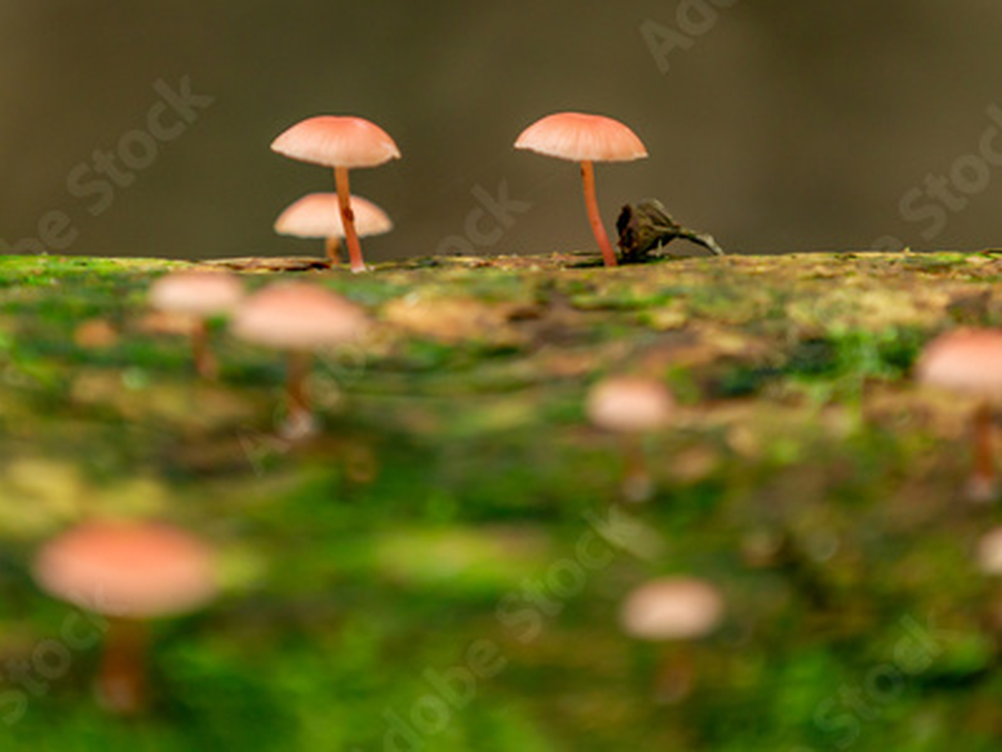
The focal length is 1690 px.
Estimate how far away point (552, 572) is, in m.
0.12
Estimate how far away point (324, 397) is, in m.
0.12
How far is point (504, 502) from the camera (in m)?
0.12
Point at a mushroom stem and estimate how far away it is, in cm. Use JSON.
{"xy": [349, 219], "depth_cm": 15.9}
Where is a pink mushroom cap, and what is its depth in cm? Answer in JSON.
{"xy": [582, 139], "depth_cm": 15.2}
